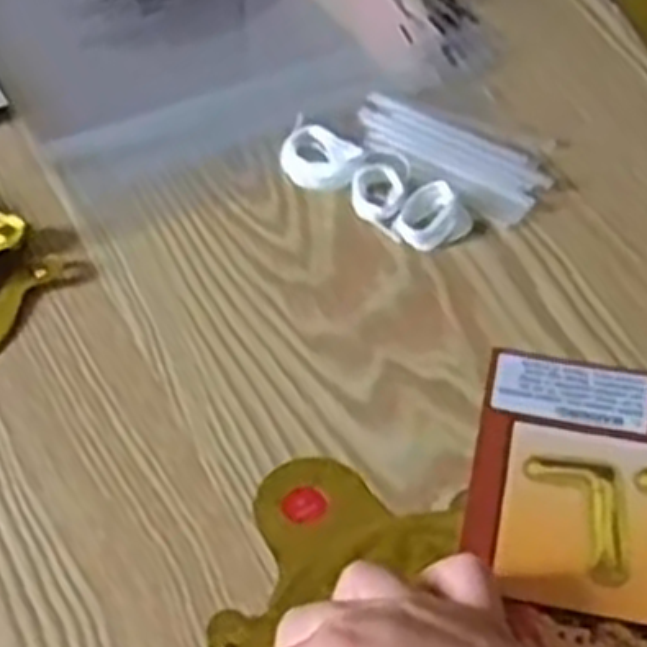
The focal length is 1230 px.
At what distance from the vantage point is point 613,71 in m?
0.587

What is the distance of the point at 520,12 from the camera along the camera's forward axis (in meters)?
0.614

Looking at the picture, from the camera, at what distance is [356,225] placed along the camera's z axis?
514mm

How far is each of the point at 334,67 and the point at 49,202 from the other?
0.156m

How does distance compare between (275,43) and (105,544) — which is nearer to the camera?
(105,544)

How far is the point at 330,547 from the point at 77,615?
8.4 centimetres

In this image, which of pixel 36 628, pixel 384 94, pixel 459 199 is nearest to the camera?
pixel 36 628

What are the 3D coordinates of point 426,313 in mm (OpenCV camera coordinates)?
(41, -4, 484)

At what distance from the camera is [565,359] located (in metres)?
0.469

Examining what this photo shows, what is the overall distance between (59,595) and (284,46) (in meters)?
0.311

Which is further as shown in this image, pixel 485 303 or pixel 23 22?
pixel 23 22

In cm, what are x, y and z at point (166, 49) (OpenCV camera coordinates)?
(-7.7, -13.5, 60.6)

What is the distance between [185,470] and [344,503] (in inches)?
2.30

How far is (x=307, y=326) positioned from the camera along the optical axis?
48.1cm

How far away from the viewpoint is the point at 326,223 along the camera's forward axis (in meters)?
0.515

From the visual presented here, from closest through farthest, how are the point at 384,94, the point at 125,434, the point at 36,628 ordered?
the point at 36,628 → the point at 125,434 → the point at 384,94

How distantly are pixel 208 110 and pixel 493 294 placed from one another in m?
0.171

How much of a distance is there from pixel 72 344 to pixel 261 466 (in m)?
0.093

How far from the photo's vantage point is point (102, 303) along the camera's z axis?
48.8cm

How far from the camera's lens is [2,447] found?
0.442 meters

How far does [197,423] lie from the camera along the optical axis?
0.449 m

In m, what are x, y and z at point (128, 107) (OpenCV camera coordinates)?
(-0.091, -0.101, 0.575)

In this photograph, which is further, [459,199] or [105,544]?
[459,199]
